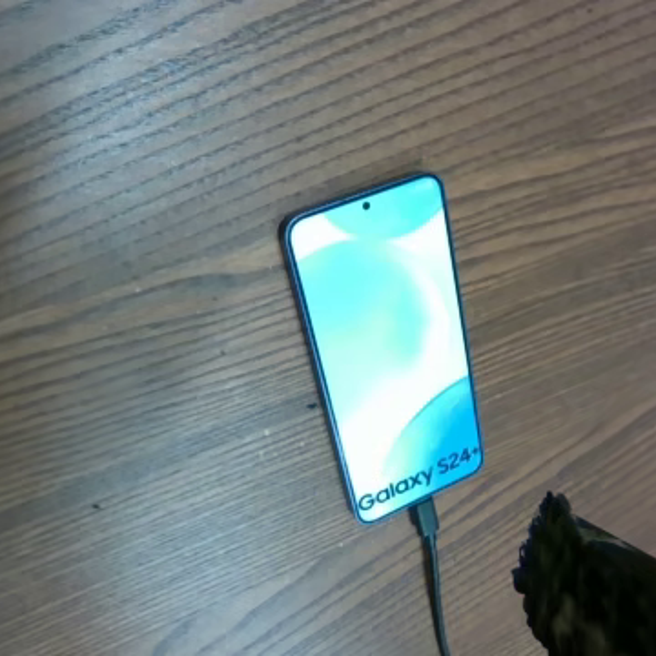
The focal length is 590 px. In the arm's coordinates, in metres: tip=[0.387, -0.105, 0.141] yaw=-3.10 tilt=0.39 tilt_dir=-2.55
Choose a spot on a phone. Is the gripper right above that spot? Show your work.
Phone: at (367, 243)
Where the gripper would land: (127, 322)
Error right in the picture ≈ 0.099 m
Error up in the picture ≈ 0.030 m
Picture right, in the arm's axes = (cos(yaw), sin(yaw)) = (cos(-3.10), sin(-3.10)) = (-0.999, -0.042)
Picture up, in the arm's axes = (-sin(yaw), cos(yaw)) = (0.042, -0.999)
Move = error right × picture right + error up × picture up = 0.099 × (-0.999, -0.042) + 0.030 × (0.042, -0.999) = (-0.098, -0.034) m
New position = tip + move = (0.387, -0.105) + (-0.098, -0.034) = (0.289, -0.139) m
Distance to move = √((-0.098)² + (-0.034)²) = 0.104 m
Lined up (within 0.02 m)? 0.104 ≥ 0.02, so no
